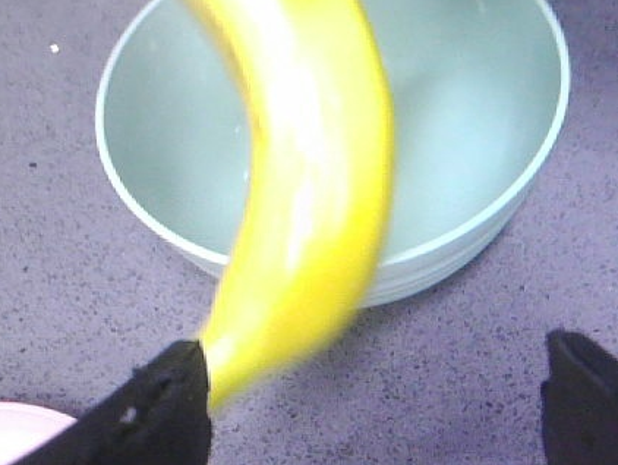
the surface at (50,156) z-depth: 16.6 inches
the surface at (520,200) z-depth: 10.3 inches
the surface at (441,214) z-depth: 13.8 inches
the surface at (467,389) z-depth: 12.4 inches
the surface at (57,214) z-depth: 15.7 inches
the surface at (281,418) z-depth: 12.7 inches
